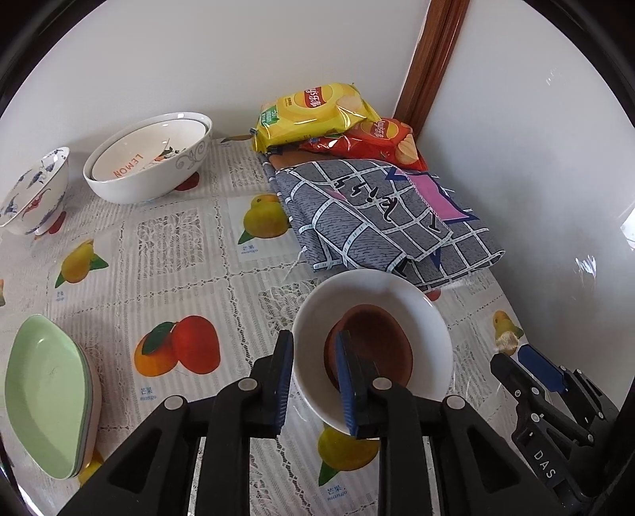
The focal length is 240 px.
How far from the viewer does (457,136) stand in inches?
15.26

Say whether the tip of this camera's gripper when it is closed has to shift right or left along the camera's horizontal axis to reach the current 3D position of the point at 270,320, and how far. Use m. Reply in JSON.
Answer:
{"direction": "left", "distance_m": 0.038}

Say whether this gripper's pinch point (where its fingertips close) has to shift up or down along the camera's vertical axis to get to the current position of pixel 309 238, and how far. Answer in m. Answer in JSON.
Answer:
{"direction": "up", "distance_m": 0.071}

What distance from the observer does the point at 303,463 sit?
0.149 meters

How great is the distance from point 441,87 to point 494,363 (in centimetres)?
55.1

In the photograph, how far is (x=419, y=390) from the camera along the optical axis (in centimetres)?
15.6

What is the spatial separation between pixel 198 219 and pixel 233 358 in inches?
6.35

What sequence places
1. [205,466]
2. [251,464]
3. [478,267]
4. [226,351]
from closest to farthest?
[205,466] < [251,464] < [226,351] < [478,267]

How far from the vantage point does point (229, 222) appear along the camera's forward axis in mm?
259

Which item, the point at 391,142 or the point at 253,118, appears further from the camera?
the point at 253,118

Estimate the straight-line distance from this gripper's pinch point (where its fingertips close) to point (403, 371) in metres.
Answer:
0.085

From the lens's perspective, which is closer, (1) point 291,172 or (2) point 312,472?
(2) point 312,472

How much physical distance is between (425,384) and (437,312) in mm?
57

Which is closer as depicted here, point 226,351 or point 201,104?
point 226,351

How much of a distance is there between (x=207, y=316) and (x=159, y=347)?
0.054m

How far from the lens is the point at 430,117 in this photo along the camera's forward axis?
42.7cm

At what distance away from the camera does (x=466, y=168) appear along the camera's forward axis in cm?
40.1

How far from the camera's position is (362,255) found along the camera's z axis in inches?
7.53

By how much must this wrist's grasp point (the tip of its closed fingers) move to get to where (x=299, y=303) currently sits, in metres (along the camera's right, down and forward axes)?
(-0.013, -0.010, 0.094)

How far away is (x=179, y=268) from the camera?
0.720 feet

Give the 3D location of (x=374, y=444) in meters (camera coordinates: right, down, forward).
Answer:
(0.051, 0.140, 0.164)

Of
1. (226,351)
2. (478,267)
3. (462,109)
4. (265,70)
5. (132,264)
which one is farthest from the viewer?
(462,109)

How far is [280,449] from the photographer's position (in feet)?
0.501

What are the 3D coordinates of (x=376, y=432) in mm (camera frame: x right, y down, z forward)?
(20, 50, 65)

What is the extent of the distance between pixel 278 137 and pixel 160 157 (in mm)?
192

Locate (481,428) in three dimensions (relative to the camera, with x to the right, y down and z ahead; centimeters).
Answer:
(5.1, 4.6, 5.0)

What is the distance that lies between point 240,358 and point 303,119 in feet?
1.013
